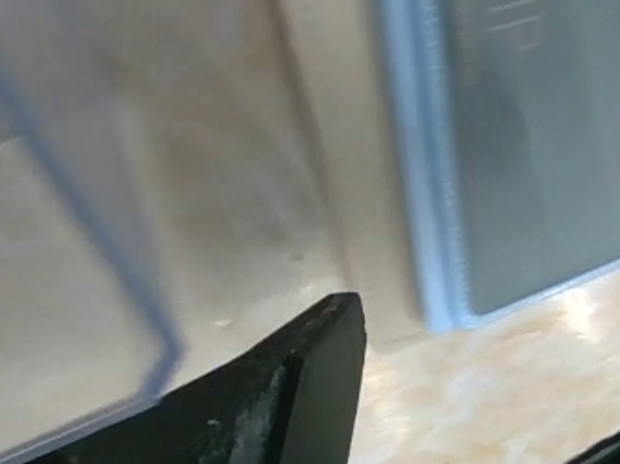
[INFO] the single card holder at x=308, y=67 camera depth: 14 centimeters.
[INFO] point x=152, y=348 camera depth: 16 centimeters.
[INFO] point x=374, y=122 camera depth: 15 centimeters.
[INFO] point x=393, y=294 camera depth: 17 centimeters.
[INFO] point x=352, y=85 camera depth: 14 centimeters.
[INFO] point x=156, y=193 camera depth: 14 centimeters.
